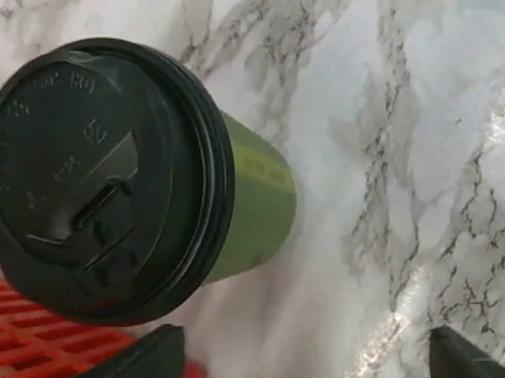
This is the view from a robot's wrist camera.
In this image, the black lid at <74, 134> sits on the gripper's left.
The fingertips would come level with the black lid at <74, 134> after a forward move of 0.04 metres.
